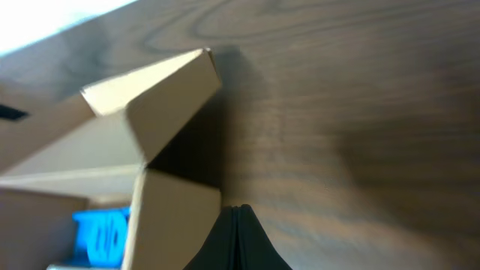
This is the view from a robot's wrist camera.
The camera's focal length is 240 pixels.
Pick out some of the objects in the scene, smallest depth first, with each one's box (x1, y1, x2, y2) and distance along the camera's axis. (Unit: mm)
open cardboard box: [0, 49, 220, 270], 202 mm
blue plastic object: [69, 208, 130, 267], 235 mm

